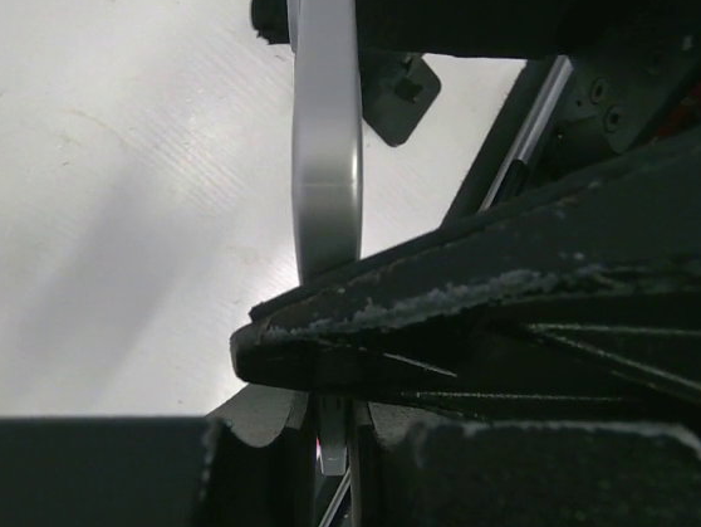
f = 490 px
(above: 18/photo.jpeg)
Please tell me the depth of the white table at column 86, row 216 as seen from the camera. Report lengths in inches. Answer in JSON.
{"value_in": 10.4}
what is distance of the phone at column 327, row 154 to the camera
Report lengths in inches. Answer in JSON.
{"value_in": 2.4}
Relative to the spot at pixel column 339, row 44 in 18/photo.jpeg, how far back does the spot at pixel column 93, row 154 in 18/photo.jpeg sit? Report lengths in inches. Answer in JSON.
{"value_in": 7.7}
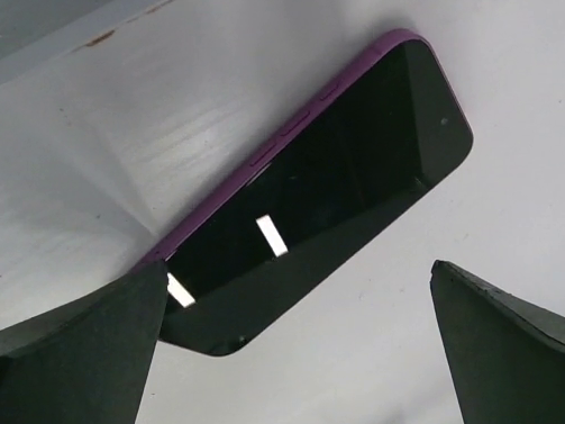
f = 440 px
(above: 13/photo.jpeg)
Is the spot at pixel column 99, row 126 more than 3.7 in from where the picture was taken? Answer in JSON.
{"value": true}
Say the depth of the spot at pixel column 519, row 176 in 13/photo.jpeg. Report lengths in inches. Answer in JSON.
{"value_in": 9.0}
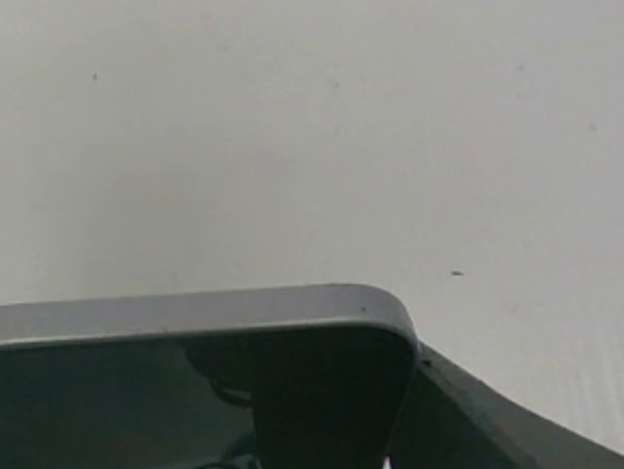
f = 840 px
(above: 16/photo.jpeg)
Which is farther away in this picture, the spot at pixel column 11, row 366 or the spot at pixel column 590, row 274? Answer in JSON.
{"value": "spot at pixel column 590, row 274"}
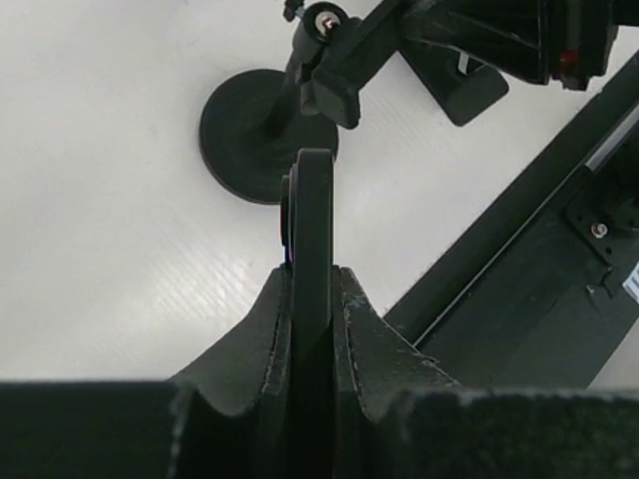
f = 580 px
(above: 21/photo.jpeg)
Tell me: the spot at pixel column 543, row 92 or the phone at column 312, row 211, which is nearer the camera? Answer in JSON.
{"value": "phone at column 312, row 211"}
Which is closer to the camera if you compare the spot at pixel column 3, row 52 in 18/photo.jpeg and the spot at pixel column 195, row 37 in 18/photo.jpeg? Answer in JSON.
{"value": "spot at pixel column 3, row 52 in 18/photo.jpeg"}
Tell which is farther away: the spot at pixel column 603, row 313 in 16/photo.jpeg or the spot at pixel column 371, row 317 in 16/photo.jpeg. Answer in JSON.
{"value": "spot at pixel column 603, row 313 in 16/photo.jpeg"}
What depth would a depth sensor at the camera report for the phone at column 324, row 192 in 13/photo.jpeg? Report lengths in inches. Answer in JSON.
{"value_in": 6.5}
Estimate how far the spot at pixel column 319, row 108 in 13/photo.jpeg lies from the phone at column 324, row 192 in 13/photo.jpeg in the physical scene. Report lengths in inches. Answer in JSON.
{"value_in": 1.4}
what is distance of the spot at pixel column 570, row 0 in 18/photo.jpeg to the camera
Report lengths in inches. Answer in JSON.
{"value_in": 4.7}
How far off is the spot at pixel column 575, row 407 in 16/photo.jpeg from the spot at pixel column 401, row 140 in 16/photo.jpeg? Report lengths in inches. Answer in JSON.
{"value_in": 4.4}
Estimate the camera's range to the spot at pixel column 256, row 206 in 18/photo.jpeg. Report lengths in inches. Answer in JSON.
{"value_in": 12.3}
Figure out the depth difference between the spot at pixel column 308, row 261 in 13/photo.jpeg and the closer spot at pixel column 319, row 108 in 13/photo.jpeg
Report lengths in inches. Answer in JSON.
{"value_in": 1.7}
